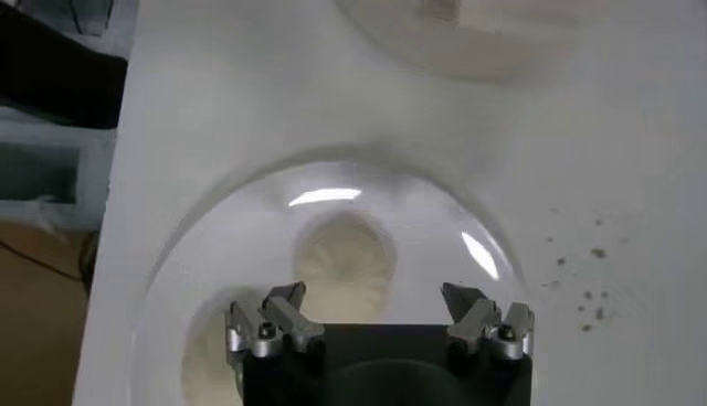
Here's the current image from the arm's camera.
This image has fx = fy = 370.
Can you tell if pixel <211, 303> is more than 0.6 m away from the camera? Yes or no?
no
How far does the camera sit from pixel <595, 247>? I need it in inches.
13.6 in
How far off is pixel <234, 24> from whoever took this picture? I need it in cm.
33.2 cm
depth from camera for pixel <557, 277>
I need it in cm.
33.7 cm
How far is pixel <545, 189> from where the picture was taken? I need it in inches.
13.6 in
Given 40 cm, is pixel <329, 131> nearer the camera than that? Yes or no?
yes
